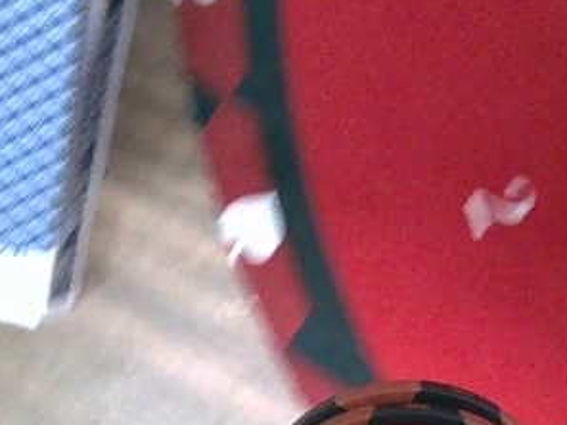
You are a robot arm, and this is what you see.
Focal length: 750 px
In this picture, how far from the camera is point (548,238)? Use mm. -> About 165 mm
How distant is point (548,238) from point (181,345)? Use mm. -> About 90 mm
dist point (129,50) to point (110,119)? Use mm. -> About 17 mm
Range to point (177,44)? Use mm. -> About 178 mm
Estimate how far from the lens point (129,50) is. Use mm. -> About 181 mm
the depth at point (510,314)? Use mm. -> About 167 mm
